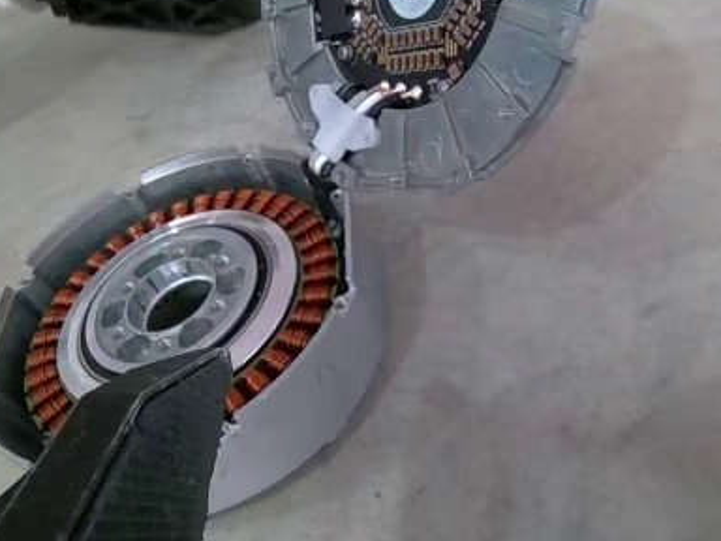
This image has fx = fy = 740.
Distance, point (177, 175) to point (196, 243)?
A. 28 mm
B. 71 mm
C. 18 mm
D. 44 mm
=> A
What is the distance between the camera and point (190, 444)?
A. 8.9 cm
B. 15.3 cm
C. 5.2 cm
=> A
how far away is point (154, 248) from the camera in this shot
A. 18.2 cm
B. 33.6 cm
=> A
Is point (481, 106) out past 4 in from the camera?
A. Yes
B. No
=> A
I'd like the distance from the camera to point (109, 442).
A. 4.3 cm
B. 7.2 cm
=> B
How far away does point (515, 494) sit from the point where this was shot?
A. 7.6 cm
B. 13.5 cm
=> B
